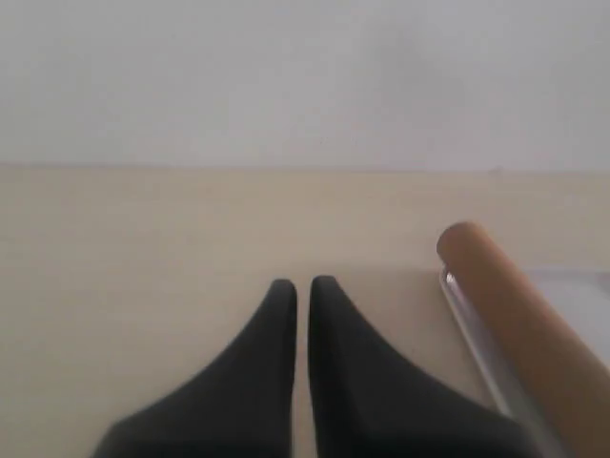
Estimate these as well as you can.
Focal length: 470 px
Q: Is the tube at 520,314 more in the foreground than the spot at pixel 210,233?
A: Yes
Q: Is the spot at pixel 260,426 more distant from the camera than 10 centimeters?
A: No
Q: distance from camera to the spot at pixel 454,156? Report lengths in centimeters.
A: 71.0 centimeters
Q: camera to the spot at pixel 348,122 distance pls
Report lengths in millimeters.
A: 673 millimeters
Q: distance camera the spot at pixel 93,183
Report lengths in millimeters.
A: 644 millimeters
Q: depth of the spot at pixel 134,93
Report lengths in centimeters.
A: 63.8 centimeters
